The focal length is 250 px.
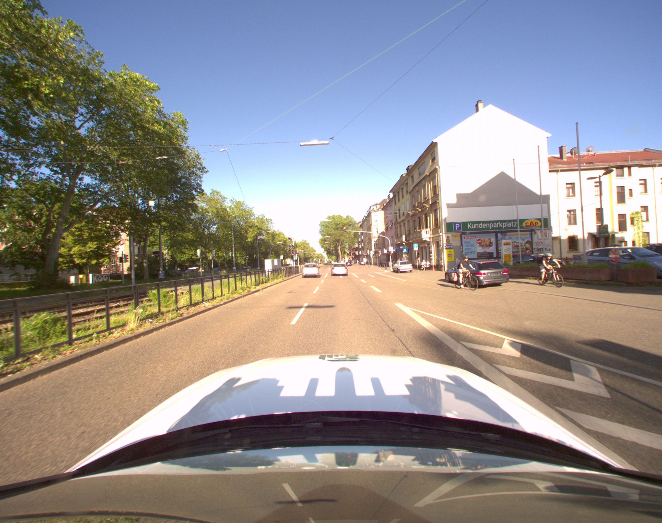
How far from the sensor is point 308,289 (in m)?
13.4

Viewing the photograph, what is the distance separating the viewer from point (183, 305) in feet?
27.3

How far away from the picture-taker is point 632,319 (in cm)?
607

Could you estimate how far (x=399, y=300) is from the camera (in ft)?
31.4

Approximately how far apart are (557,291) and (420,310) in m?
7.79

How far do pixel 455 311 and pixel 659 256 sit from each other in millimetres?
12719

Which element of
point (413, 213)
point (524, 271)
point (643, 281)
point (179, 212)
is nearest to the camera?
point (643, 281)

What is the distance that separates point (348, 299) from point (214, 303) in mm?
4965

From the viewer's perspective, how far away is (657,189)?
31.7 m

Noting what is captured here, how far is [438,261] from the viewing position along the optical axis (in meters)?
28.6

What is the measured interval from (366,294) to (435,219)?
69.0 feet

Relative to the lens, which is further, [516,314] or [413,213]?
[413,213]

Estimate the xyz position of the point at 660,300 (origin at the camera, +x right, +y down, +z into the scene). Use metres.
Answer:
(10.30, 1.28, 7.86)

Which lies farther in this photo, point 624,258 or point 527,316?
point 624,258

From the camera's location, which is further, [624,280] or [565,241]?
[565,241]

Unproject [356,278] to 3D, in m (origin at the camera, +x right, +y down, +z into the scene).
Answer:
(1.85, 1.62, 22.18)

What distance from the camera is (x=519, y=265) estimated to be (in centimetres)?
1633

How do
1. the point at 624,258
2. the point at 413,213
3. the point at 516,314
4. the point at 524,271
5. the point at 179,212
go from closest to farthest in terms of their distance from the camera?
the point at 516,314 < the point at 624,258 < the point at 524,271 < the point at 179,212 < the point at 413,213

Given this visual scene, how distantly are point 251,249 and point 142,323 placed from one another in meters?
68.4

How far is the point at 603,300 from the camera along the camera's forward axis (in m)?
8.56

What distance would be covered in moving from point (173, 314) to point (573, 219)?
4399 cm

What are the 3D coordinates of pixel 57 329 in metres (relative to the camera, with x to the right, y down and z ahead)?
(-5.42, 1.34, 4.82)

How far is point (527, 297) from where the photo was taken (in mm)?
9789
